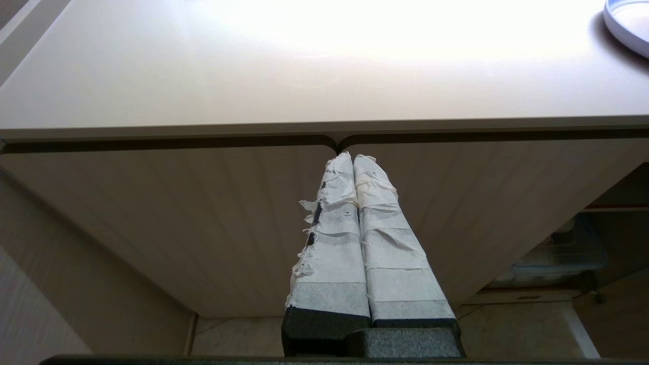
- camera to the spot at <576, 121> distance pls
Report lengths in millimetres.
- Approximately 376 mm
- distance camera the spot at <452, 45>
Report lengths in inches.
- Approximately 17.3 in
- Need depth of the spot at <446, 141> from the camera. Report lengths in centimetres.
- Approximately 39.5 cm
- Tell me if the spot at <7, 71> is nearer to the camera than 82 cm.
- Yep
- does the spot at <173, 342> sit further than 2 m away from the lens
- Nope
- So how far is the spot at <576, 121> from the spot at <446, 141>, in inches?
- Approximately 5.7 in
